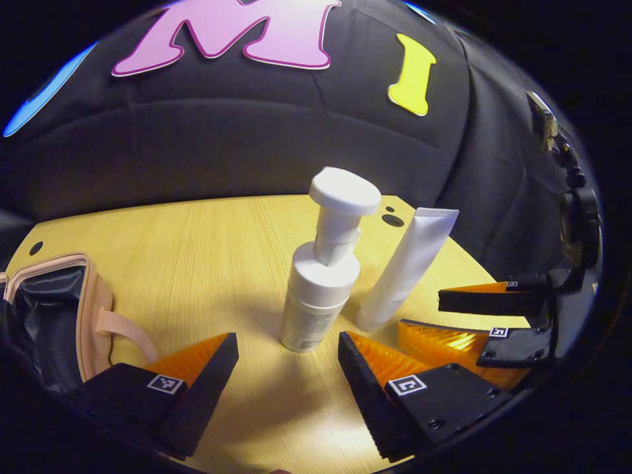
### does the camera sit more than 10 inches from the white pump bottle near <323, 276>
No.

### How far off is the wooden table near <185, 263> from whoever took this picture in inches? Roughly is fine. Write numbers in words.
Eleven inches.

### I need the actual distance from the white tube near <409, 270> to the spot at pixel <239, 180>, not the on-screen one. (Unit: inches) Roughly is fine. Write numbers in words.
Fifteen inches.

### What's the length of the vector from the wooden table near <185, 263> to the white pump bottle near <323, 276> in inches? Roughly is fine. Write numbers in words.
Nine inches.

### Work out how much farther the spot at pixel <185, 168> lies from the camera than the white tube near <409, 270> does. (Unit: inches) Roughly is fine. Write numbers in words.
Six inches.

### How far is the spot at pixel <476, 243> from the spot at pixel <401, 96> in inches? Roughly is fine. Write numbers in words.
Twenty-five inches.

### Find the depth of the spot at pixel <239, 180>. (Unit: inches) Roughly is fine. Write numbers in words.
Sixteen inches.

